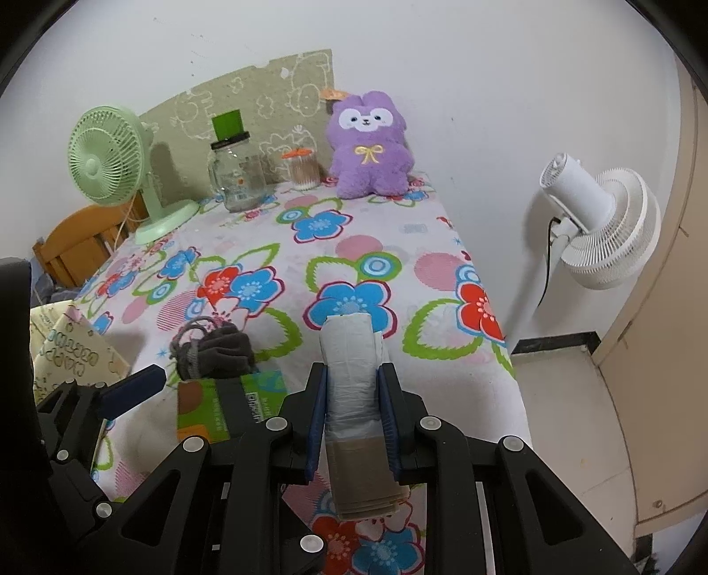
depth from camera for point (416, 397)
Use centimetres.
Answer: 9.5 cm
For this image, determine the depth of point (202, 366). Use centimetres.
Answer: 16.2 cm
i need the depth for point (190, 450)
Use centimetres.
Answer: 6.1 cm
